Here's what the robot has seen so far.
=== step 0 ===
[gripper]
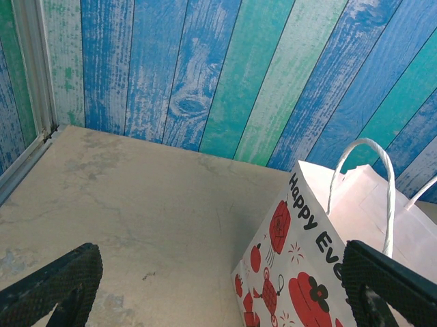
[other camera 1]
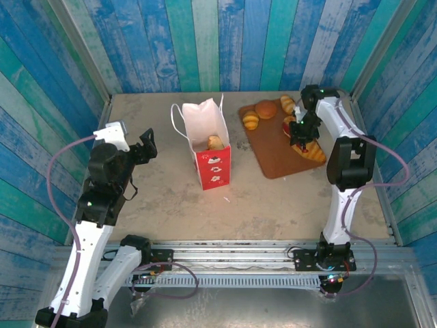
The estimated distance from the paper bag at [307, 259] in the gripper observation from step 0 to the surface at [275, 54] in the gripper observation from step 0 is 43.6 centimeters.
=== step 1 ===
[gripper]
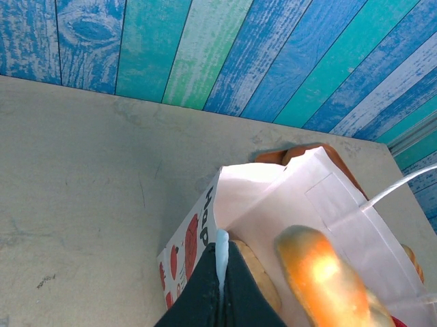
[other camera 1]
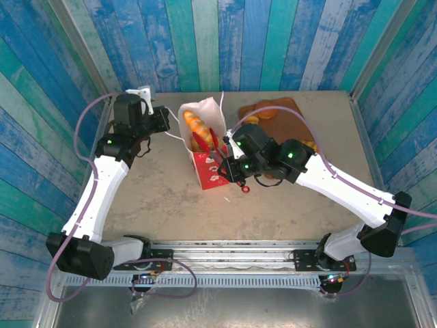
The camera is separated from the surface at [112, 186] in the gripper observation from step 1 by 41.9 centimeters.
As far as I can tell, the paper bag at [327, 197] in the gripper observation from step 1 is 24.3 centimeters from the camera.
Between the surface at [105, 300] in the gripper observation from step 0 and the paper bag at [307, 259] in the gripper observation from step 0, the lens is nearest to the paper bag at [307, 259] in the gripper observation from step 0.
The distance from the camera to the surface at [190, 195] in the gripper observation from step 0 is 56.3 centimeters.
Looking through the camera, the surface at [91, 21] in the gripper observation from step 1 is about 41.8 centimeters away.
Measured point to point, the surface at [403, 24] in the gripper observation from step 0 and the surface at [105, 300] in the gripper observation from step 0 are 70.9 centimeters apart.
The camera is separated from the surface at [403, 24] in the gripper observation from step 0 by 51.1 centimeters.
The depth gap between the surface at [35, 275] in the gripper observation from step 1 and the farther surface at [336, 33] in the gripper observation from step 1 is 17.7 centimeters.
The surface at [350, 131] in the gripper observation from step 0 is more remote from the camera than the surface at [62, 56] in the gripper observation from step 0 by 12.1 centimeters.
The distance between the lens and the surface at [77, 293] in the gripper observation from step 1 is 32.8 centimeters.
